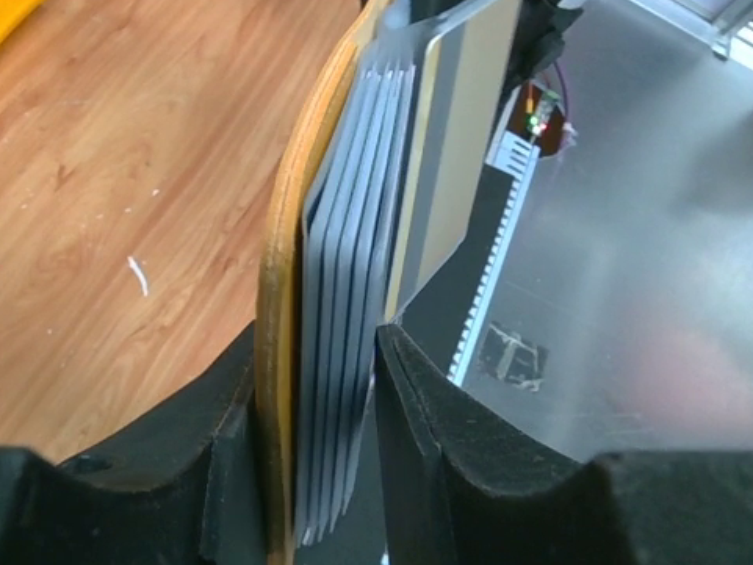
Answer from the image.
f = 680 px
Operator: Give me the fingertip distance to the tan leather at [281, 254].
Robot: 1.5 inches
